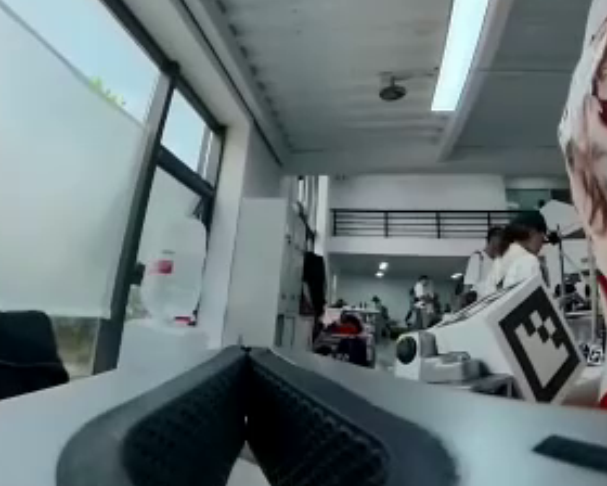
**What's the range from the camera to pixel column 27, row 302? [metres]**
1.19

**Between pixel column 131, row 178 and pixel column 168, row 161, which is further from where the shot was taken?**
pixel column 168, row 161

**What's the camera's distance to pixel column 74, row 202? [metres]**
1.43

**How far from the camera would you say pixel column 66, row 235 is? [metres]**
1.40

